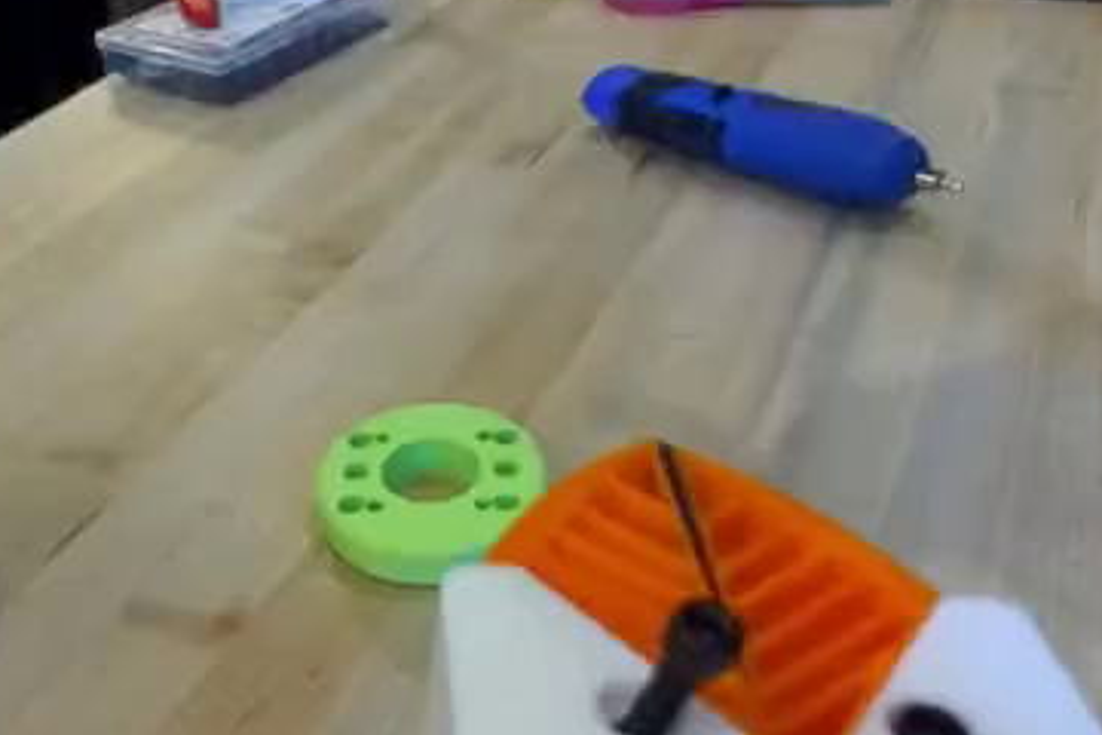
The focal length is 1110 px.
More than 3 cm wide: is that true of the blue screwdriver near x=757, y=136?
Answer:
Yes.
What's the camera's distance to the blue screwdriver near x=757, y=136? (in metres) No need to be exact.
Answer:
0.60 m.
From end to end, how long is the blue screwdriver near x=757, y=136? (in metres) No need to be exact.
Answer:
0.21 m.
